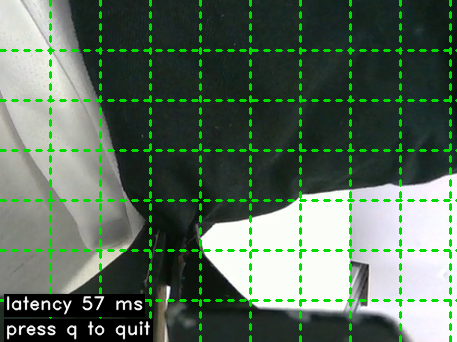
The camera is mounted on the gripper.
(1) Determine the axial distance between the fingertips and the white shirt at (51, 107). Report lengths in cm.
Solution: 0.8 cm.
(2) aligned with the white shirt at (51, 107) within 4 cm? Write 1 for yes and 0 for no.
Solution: 0
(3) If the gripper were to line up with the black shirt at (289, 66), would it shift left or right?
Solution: Right.
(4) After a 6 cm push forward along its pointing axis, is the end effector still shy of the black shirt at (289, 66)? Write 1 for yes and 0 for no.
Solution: 0
